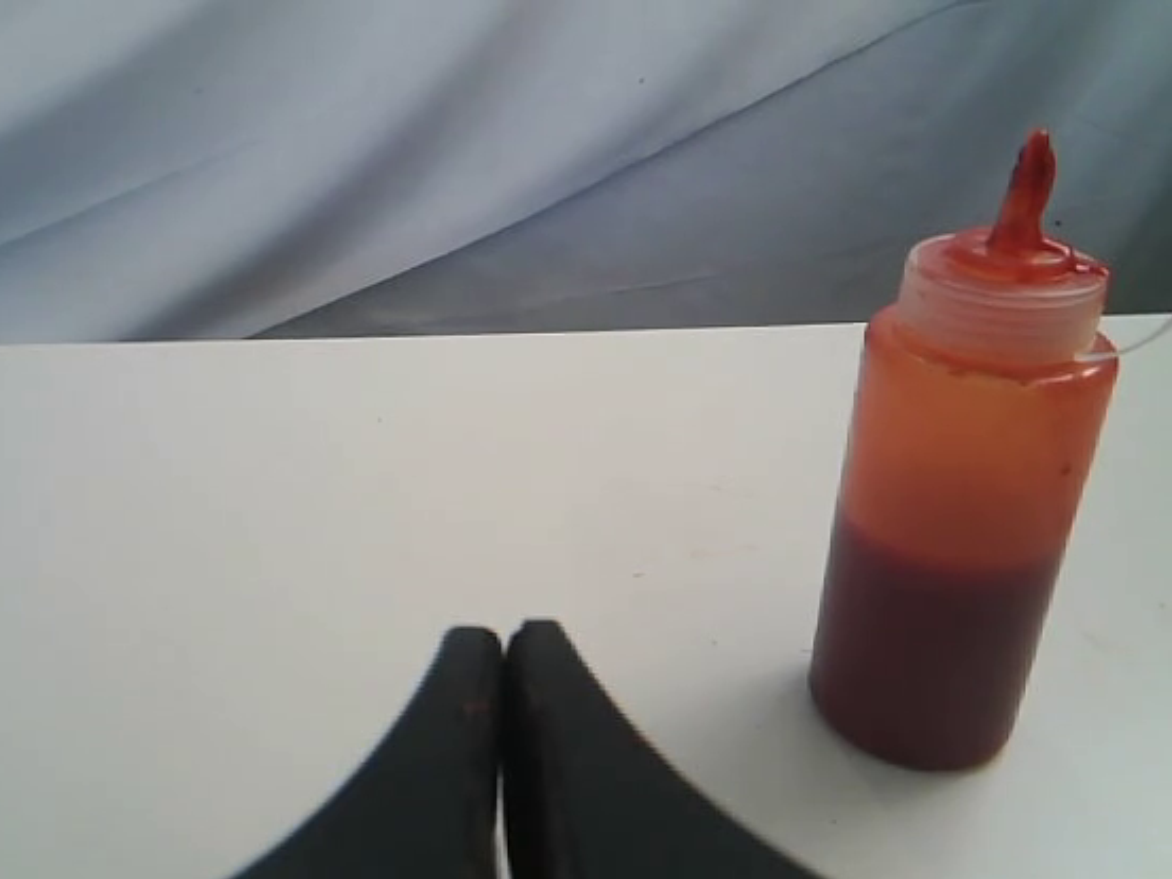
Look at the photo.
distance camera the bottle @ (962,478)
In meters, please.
0.307 m.
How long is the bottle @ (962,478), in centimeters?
20.6 cm.
